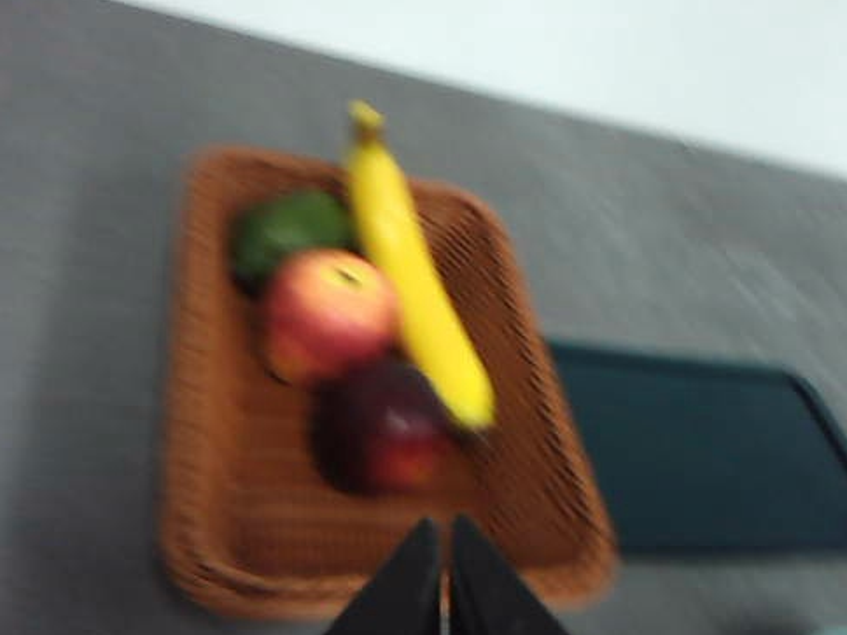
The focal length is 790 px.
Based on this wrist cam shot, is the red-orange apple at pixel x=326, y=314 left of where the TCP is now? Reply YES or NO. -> YES
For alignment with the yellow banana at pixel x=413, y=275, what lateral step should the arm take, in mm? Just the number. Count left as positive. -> 19
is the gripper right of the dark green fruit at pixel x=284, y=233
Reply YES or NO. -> YES
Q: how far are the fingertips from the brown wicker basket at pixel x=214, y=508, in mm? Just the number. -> 231
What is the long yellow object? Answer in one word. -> Banana
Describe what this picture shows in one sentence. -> A blurry view from above a black gripper shows a brown woven basket with several fruits in it on a grey surface, next to a dark teal rectangular object.
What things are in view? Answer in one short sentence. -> A brown basket holding a banana, a red-orange fruit, a dark maroon fruit and a dark green fruit, plus a dark teal tray-like object, a grey surface and black gripper fingers.
